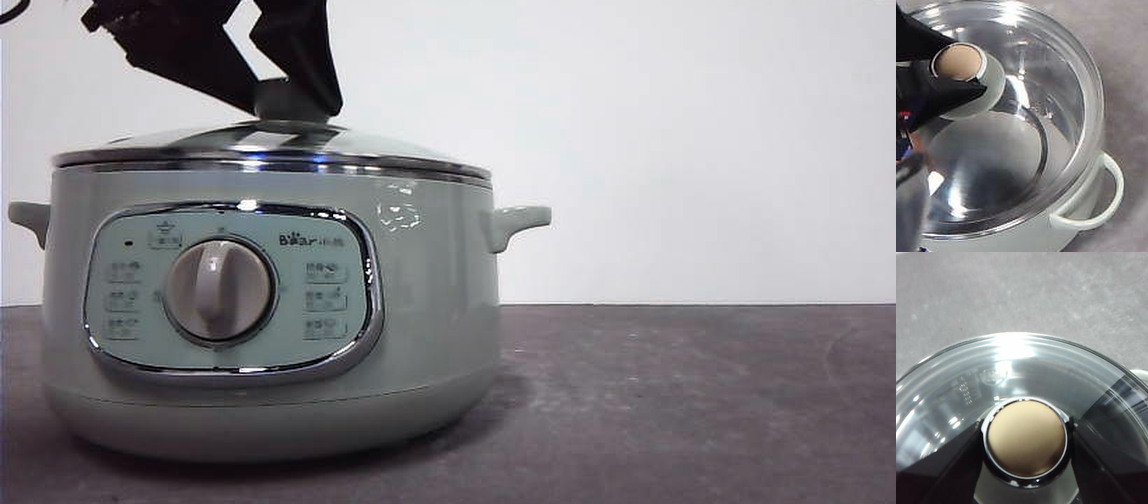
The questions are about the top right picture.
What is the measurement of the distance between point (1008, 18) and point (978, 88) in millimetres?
121

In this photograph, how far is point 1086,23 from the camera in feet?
2.257

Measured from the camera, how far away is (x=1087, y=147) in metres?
0.454

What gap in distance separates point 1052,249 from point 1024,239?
63mm

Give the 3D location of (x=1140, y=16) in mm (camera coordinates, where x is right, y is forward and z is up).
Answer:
(152, 689, 141)

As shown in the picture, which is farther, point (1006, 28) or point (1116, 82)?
point (1116, 82)

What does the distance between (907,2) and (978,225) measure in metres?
0.400

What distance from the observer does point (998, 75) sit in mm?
450

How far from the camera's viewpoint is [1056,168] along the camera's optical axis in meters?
0.561

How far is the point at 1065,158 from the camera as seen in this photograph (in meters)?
0.559

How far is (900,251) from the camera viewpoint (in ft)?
0.380

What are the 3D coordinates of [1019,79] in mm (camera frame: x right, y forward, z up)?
(-3, 563, 47)

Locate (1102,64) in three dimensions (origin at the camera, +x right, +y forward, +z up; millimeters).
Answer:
(97, 655, 75)

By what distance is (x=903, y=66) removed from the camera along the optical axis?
416 millimetres

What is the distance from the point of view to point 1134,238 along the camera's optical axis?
0.548 m

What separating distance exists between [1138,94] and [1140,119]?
0.115 ft

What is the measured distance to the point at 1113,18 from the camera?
690 mm

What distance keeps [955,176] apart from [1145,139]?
8.20 inches
